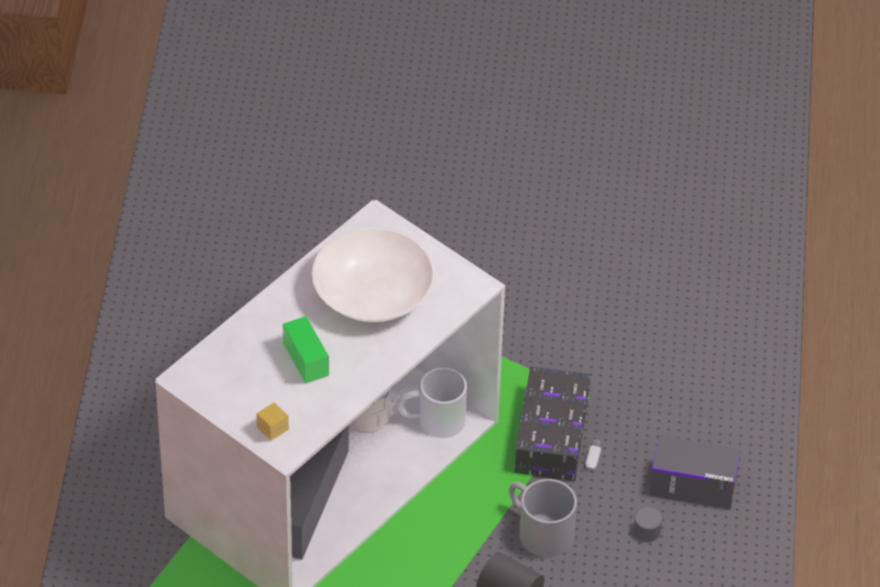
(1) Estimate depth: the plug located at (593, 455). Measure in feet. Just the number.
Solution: 17.1
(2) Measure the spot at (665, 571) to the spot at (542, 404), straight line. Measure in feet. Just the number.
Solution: 1.1
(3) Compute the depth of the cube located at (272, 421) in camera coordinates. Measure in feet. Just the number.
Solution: 15.8
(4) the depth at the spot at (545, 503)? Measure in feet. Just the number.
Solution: 16.8
